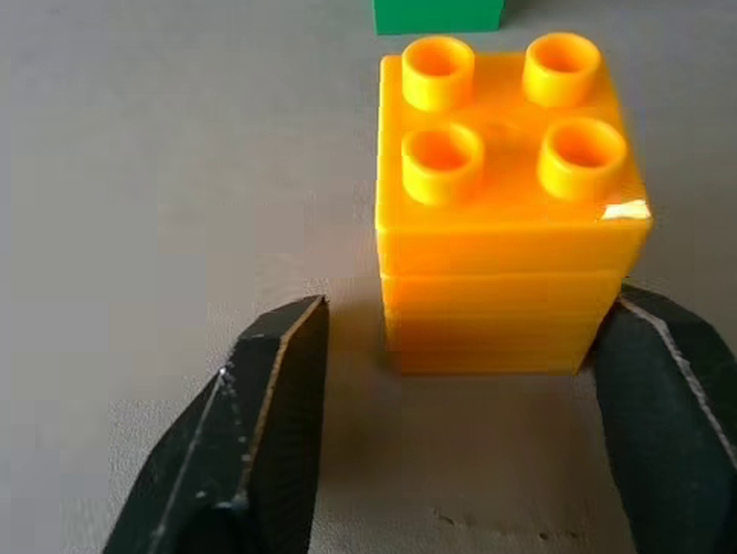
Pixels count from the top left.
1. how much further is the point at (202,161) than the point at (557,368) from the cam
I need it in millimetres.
32 mm
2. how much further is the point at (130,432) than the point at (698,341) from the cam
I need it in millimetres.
26 mm
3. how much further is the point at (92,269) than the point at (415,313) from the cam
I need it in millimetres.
29 mm
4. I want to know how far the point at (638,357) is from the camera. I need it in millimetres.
77 mm
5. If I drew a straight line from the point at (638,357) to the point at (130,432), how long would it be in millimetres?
77 mm
